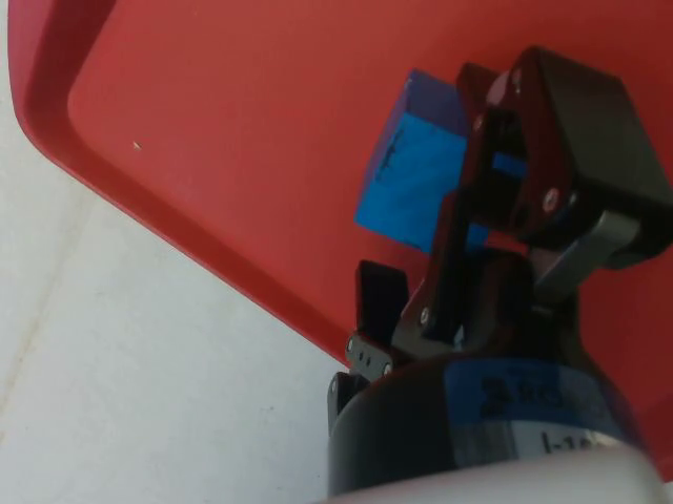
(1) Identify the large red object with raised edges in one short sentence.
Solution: It is a red tray.
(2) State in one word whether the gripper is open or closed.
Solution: Open
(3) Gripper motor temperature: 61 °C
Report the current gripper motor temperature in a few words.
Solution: 61 °C
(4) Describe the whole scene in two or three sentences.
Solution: A black robotic gripper reaches over a red tray with raised edges, with a blue block at its fingers. The tray rests on a pale, whitish surface.
(5) If you measured straight from the spot at pixel (608, 20) to the blue block seen at (409, 179) with a ruler, what would you get? Use a full sentence.
Solution: Taking depth into account, the spot at pixel (608, 20) and the blue block seen at (409, 179) are 9.5 centimetres apart.
